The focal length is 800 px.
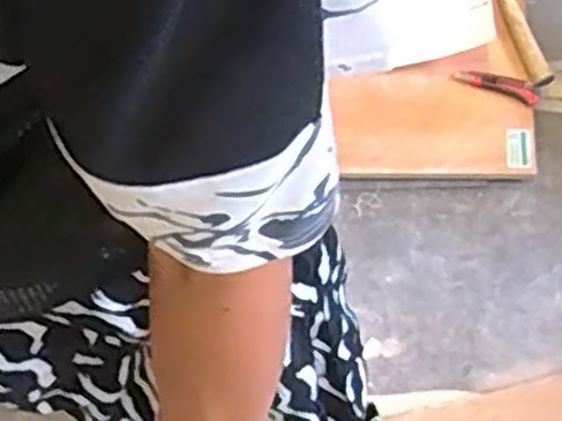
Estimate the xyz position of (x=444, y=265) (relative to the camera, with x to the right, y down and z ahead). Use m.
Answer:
(0.286, 0.098, 1.373)

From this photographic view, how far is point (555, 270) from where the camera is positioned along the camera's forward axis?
1.33 meters

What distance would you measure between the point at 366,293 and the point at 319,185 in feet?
3.50

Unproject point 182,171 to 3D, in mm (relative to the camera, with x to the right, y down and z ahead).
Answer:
(-29, -12, 251)

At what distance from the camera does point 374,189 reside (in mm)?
1461

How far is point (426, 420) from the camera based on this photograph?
1.24m

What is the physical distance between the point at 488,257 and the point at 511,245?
1.92 inches

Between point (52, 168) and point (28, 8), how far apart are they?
9.46 inches

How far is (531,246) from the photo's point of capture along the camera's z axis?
1.36 meters

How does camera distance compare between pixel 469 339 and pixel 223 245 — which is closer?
pixel 223 245

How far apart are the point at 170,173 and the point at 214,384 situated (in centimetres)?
17.0

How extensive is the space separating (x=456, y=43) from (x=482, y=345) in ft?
1.95

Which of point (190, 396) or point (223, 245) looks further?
point (190, 396)

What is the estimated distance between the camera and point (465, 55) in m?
1.50

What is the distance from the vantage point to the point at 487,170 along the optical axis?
56.86 inches

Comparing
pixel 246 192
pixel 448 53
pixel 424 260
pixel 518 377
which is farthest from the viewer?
pixel 448 53

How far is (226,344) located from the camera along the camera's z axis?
1.211 feet

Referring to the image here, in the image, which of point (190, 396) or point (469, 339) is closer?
point (190, 396)

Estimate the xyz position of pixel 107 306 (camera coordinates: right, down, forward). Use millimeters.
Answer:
(-116, 65, 579)

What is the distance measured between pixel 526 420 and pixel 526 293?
21.8 centimetres

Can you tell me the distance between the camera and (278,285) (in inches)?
14.14

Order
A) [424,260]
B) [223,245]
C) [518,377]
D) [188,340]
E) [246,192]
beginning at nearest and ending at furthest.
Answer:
[246,192] → [223,245] → [188,340] → [518,377] → [424,260]

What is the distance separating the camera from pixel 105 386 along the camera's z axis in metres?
1.04
